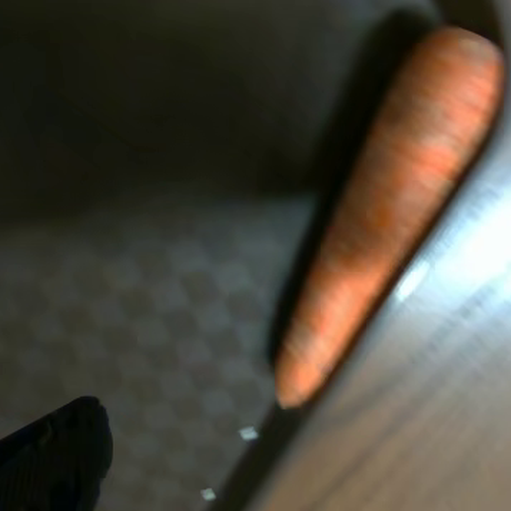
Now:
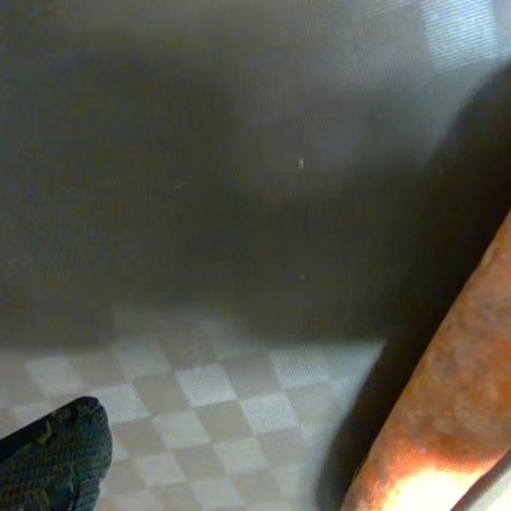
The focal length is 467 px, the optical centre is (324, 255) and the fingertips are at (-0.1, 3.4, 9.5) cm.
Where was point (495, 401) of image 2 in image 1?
[376, 226]
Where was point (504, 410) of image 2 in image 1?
[381, 233]
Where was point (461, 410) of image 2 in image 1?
[355, 233]
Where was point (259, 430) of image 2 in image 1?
[227, 294]
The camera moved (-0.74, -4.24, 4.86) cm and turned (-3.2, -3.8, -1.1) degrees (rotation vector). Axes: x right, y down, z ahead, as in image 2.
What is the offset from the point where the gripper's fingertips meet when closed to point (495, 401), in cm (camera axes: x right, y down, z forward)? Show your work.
Same point in image 1: (376, 226)
Lens distortion: small
Without the rotation = (376, 226) rotated by (3.2, 3.8, 1.1) degrees = (409, 201)
Parallax in y = 201 - 401 = -200 px
Pixels from centre = 201 - 255 = -54 px
Depth = (focal length × move down - pixels from centre × move ahead) / parallax = (467 × (-4.24) - (-54) × 4.86) / (-200) = (-1980.08 - (-262.44)) / (-200) = -1717.64 / (-200) = 8.6 cm
Right of the camera = (x - centre x) × depth / focal length = (495 - 324) × 8.6 / 467 = 3.1 cm
Down from the camera = (y - centre y) × depth / focal length = (401 - 255) × 8.6 / 467 = 2.7 cm
From the fingertips = (right, down, depth) - fingertips = (3.1, 2.7, 8.6) - (-0.1, 3.4, 9.5) = (3.2, -0.7, -0.9) cm
Between the fingers? maybe
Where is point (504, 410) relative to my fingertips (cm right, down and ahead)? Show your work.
Same point in image 1: (381, 233)
Lens distortion: small
Without the rotation = (381, 233) rotated by (3.2, 3.8, 1.1) degrees = (414, 208)
Parallax in y = 208 - 410 = -202 px
Pixels from centre = 208 - 255 = -47 px
Depth = (focal length × move down - pixels from centre × move ahead) / parallax = (467 × (-4.24) - (-47) × 4.86) / (-202) = (-1980.08 - (-228.42)) / (-202) = -1751.66 / (-202) = 8.7 cm
Right of the camera = (x - centre x) × depth / focal length = (504 - 324) × 8.7 / 467 = 3.4 cm
Down from the camera = (y - centre y) × depth / focal length = (410 - 255) × 8.7 / 467 = 2.9 cm
From the fingertips = (right, down, depth) - fingertips = (3.4, 2.9, 8.7) - (-0.1, 3.4, 9.5) = (3.5, -0.5, -0.8) cm
Between the fingers? maybe
